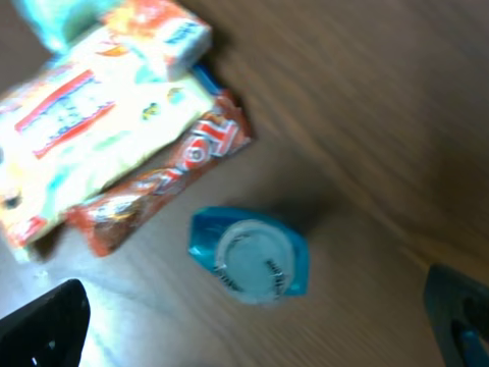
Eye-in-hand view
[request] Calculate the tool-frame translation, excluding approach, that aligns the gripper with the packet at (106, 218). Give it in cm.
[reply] left by 11.5 centimeters, then down by 6.7 centimeters
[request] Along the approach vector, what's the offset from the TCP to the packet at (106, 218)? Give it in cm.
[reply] about 15.8 centimeters
